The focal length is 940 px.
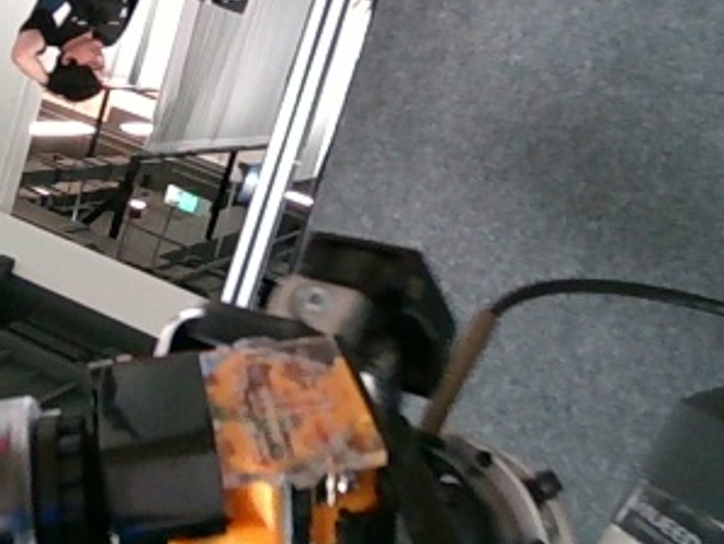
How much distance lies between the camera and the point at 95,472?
0.450ft

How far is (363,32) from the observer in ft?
4.439

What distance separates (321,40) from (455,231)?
1.086 ft

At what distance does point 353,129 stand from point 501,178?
0.720ft

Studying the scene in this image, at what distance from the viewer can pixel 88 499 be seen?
135mm

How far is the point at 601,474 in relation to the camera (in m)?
1.393

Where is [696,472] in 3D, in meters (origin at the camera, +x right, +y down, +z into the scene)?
(0.119, 0.071, 0.368)

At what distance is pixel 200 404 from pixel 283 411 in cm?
1.3

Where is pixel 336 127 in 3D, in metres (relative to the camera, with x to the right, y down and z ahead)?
(-0.039, -0.212, 1.368)

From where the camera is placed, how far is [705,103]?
125.6 centimetres

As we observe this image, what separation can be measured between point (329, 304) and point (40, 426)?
20.7 cm

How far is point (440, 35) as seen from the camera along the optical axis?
130.7 centimetres

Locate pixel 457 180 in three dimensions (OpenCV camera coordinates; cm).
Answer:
(13.2, -13.1, 134.6)

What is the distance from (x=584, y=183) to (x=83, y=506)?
1236mm

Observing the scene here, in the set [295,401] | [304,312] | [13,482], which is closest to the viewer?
[13,482]

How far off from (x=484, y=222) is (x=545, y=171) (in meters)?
0.109

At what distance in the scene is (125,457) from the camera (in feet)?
0.439

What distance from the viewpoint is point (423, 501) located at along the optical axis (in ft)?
0.474

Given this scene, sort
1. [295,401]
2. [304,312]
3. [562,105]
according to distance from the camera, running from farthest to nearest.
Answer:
[562,105] > [304,312] > [295,401]

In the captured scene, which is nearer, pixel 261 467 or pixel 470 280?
pixel 261 467

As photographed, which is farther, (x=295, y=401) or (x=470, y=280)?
(x=470, y=280)

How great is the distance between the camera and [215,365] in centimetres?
15.4
